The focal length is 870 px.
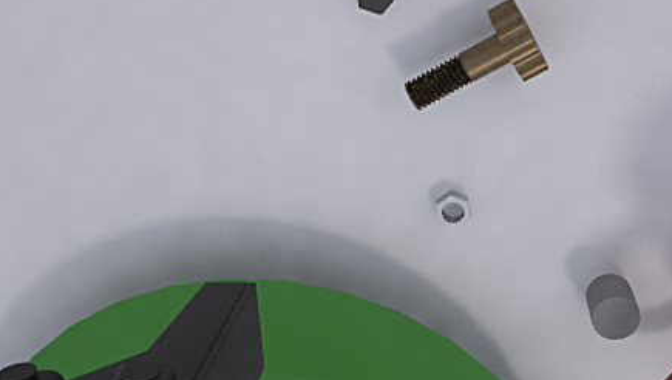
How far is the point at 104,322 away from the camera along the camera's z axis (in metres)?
0.360

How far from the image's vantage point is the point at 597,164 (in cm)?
32.9

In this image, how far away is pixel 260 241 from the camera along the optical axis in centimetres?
36.3

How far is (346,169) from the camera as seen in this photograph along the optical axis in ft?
1.136

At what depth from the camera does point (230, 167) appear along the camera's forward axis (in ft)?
1.161

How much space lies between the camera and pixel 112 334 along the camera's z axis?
365 mm

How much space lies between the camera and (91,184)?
366 mm
